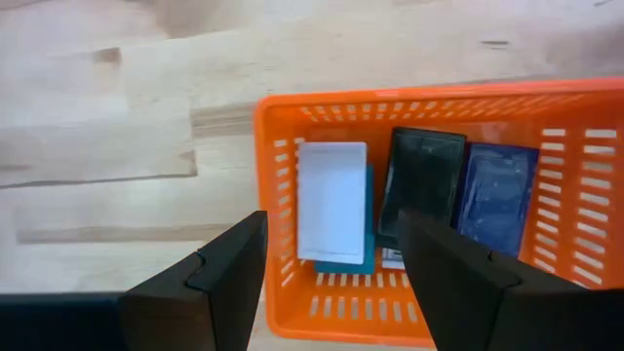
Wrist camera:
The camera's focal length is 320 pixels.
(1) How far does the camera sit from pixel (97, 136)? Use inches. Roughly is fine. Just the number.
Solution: 9
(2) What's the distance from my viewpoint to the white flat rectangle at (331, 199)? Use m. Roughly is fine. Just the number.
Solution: 0.16
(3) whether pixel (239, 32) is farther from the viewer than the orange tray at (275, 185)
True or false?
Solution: true
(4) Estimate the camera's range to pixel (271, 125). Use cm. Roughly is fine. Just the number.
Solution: 14
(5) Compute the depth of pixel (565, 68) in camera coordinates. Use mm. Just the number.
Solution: 169
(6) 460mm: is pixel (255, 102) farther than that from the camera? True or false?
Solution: false
